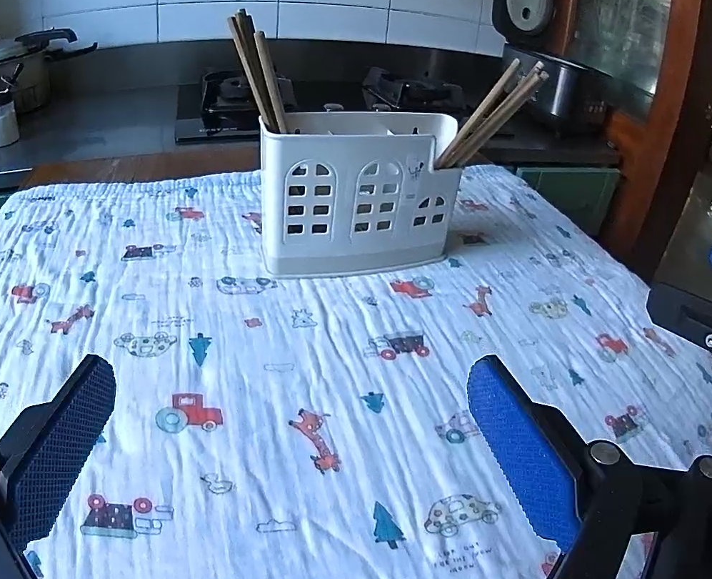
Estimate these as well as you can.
Question: What depth would a depth sensor at the camera report for the surface at (160, 336)?
Answer: Approx. 33.0 cm

Question: What depth would a depth sensor at the camera report for the surface at (40, 244)?
Answer: Approx. 39.8 cm

Question: What depth would a depth sensor at the camera report for the surface at (571, 21)?
Answer: Approx. 109.5 cm

Question: What depth would a depth sensor at the camera report for the surface at (443, 166)?
Answer: Approx. 39.6 cm

Question: What depth would a depth sensor at the camera report for the surface at (423, 318)?
Answer: Approx. 39.0 cm

Question: What depth would a depth sensor at the camera report for the surface at (291, 184)?
Answer: Approx. 35.8 cm

